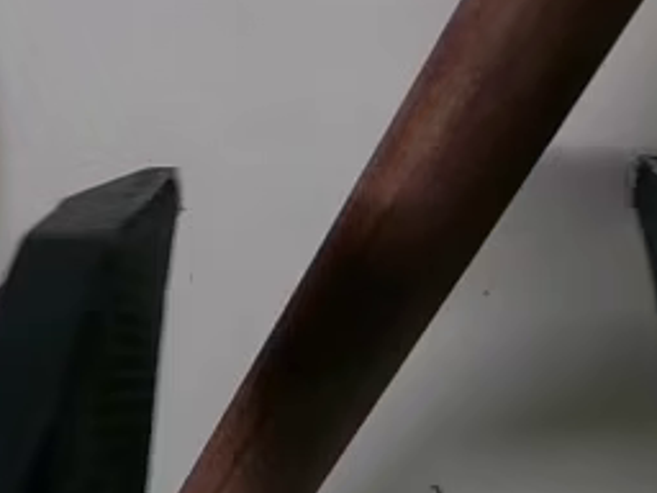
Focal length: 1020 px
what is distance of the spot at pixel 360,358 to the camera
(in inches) The camera is 3.7 inches from the spot at pixel 360,358.
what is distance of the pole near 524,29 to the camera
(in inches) The camera is 3.2 inches from the pole near 524,29.
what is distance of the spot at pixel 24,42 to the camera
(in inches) The camera is 8.0 inches from the spot at pixel 24,42.
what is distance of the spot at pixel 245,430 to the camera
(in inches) The camera is 3.9 inches from the spot at pixel 245,430.
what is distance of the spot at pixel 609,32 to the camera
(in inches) The camera is 3.2 inches from the spot at pixel 609,32.
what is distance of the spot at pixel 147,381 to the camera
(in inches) The camera is 3.3 inches from the spot at pixel 147,381.
